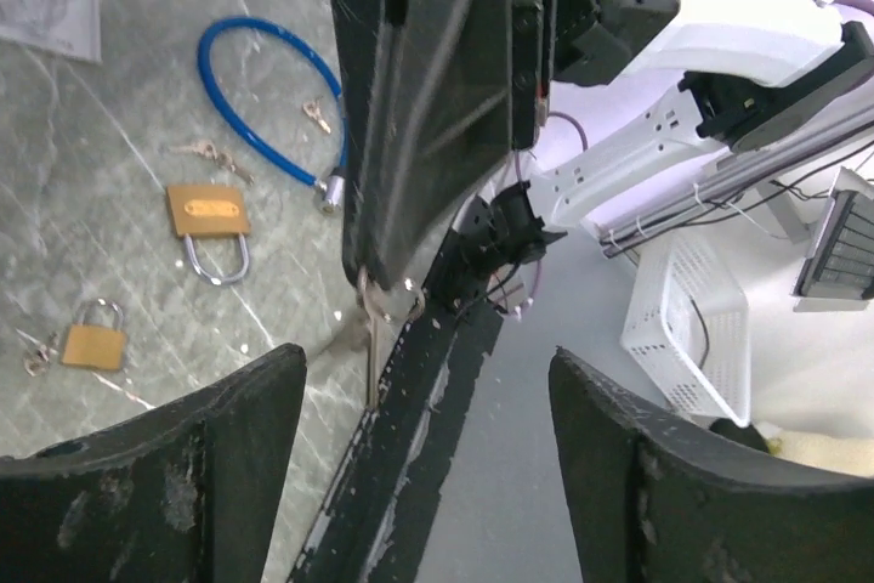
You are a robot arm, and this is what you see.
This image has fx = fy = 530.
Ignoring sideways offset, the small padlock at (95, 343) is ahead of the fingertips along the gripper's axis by 14 cm.
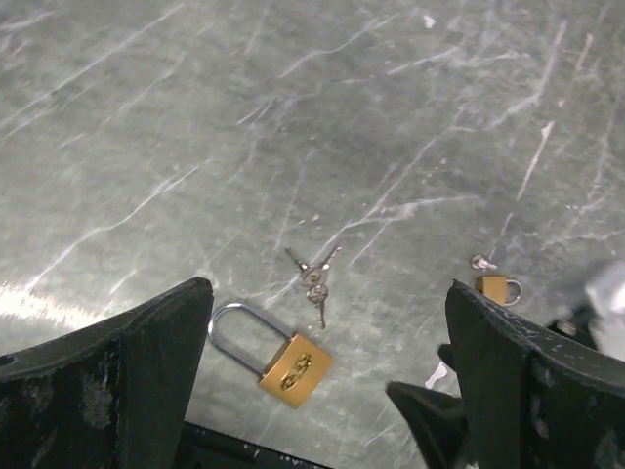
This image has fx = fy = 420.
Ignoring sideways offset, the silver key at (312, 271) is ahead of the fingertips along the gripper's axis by 14 cm.
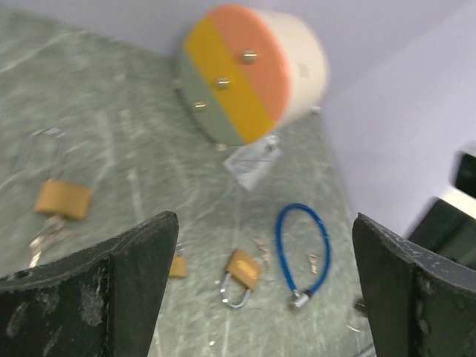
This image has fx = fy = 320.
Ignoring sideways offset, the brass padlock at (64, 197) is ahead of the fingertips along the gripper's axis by 17 cm.
